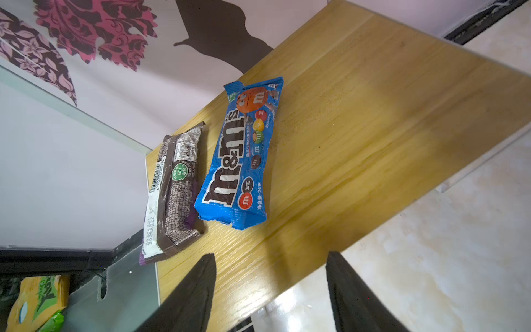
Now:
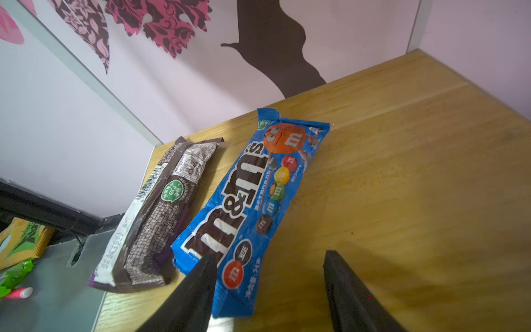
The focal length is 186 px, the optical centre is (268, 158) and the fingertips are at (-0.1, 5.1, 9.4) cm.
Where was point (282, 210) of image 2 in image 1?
[265, 147]
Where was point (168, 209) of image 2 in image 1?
[182, 185]
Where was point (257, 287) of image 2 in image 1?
[263, 201]
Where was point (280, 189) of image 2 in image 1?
[259, 134]
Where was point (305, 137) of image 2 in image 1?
[267, 93]
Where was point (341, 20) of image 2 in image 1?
out of view
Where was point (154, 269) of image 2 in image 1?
[188, 228]
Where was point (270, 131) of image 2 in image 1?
[240, 98]
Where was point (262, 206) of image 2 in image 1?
[250, 151]
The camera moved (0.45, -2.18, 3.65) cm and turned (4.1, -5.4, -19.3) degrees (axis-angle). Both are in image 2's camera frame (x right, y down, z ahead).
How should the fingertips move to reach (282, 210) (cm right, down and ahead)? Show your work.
Same point in image 1: (265, 147)
Lens distortion: small, but non-square pixels can throw off triangulation
Estimated depth ≈ 11.1 cm
Right of the camera ≈ 0.9 cm
Down from the camera ≈ 2.9 cm
From the fingertips = (right, down, depth) - fingertips = (0.9, 2.9, 11.1) - (-0.1, 5.1, 9.4) = (1.0, -2.2, 1.7) cm
Would closing now pinch that exact spot? no
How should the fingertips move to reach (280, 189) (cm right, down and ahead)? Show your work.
Same point in image 1: (259, 134)
Lens distortion: small, but non-square pixels can throw off triangulation
Estimated depth ≈ 11.3 cm
Right of the camera = (x - centre x) * depth / focal length = (280 - 268) * 11.3 / 186 = 0.7 cm
Down from the camera = (y - centre y) * depth / focal length = (189 - 158) * 11.3 / 186 = 1.9 cm
From the fingertips = (right, down, depth) - fingertips = (0.7, 1.9, 11.3) - (-0.1, 5.1, 9.4) = (0.8, -3.2, 1.9) cm
Would closing now pinch that exact spot? no
